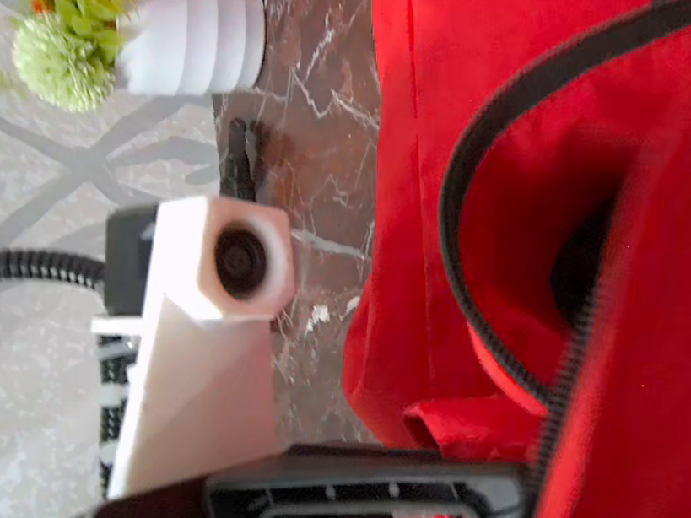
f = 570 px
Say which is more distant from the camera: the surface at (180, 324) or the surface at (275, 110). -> surface at (275, 110)
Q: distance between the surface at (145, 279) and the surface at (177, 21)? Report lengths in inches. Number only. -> 15.1
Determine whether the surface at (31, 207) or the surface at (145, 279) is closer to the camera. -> surface at (145, 279)
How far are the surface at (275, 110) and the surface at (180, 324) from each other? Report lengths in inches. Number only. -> 15.6
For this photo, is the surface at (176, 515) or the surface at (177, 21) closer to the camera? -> surface at (176, 515)
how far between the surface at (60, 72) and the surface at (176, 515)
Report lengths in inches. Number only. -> 16.9
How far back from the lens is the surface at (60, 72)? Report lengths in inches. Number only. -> 19.4
